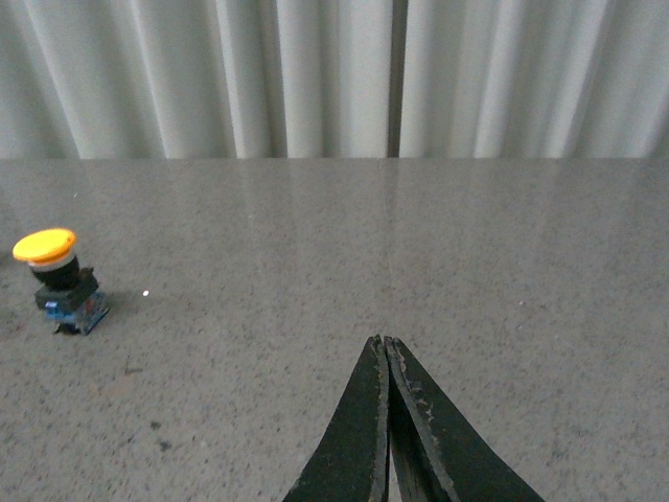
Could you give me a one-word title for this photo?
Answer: Gripper
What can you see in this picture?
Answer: A speckled grey surface, a pale pleated curtain, a small stacked object with a yellow-orange round top, and dark pointed gripper fingers.
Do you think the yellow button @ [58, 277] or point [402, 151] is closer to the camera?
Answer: For the yellow button @ [58, 277] versus point [402, 151], closer to the camera is the yellow button @ [58, 277].
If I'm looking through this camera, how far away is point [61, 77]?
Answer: Point [61, 77] lies at roughly 60.9 centimeters from the camera.
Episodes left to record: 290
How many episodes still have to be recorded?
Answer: 290 episodes
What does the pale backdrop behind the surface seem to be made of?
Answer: It seems to be made of fabric hanging in folds.
